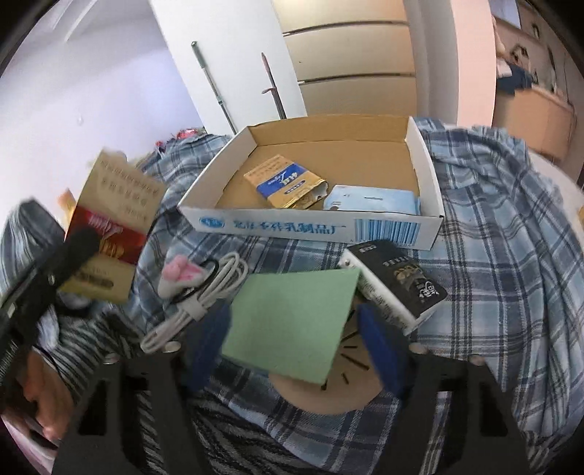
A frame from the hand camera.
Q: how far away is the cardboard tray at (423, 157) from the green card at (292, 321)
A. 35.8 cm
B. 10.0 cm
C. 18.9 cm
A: C. 18.9 cm
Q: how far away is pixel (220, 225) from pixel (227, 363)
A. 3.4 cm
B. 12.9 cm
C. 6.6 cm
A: B. 12.9 cm
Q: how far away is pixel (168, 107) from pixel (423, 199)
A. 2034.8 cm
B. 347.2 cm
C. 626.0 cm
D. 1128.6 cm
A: B. 347.2 cm
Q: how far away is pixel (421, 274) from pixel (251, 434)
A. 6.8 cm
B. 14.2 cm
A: B. 14.2 cm
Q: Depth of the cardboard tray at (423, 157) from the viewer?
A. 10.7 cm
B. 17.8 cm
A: B. 17.8 cm
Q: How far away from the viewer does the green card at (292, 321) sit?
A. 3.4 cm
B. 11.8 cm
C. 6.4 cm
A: B. 11.8 cm
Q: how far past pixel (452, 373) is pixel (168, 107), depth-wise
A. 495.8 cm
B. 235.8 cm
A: B. 235.8 cm
